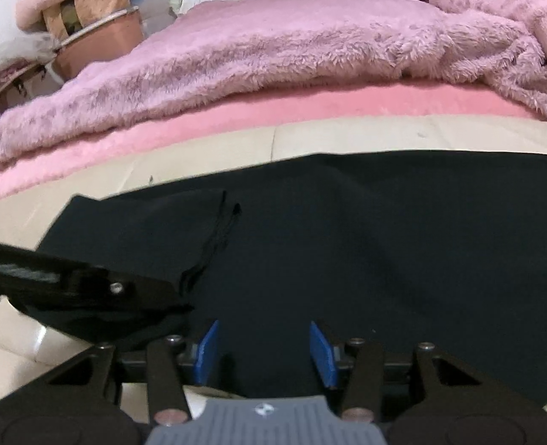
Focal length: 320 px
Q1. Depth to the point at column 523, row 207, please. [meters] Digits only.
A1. 0.194

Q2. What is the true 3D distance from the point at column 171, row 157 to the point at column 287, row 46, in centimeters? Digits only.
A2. 22.8

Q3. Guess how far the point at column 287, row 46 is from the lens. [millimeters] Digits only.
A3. 409

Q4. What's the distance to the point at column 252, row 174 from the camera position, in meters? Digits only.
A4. 0.292

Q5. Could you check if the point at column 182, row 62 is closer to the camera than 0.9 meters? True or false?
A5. True

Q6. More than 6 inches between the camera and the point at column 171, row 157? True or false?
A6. True

